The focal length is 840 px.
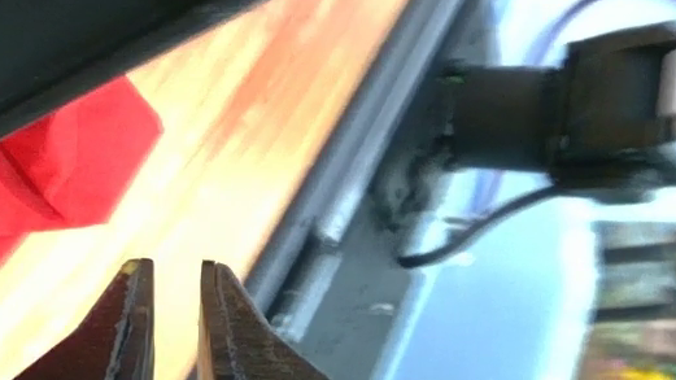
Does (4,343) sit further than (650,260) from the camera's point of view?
No

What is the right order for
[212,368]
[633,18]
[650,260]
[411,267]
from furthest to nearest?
1. [650,260]
2. [633,18]
3. [411,267]
4. [212,368]

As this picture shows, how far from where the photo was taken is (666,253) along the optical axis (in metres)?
4.45

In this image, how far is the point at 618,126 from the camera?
0.45 meters

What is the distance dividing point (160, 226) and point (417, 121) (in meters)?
0.23

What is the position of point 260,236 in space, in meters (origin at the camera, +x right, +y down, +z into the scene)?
(-0.035, 0.021, 0.371)

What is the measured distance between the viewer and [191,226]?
0.32 metres

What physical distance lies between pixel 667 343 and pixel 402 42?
4062 millimetres

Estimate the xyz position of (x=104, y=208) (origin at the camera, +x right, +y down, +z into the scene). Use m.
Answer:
(-0.077, 0.006, 0.271)

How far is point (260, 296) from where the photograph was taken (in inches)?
14.94

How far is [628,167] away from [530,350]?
1.321ft

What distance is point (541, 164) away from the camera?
498 millimetres

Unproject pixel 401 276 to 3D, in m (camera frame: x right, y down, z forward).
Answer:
(0.034, 0.050, 0.506)

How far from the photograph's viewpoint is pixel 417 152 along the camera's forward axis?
501mm

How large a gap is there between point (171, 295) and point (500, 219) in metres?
0.23

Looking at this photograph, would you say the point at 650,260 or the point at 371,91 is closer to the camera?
the point at 371,91

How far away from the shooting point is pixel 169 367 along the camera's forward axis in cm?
31.8

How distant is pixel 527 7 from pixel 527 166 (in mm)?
232

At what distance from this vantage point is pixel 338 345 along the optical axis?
443mm

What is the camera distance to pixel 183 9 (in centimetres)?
12.3

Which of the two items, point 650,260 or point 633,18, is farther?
point 650,260

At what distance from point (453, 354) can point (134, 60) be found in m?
0.53

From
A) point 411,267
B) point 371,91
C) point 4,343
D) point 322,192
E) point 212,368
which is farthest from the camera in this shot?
point 411,267
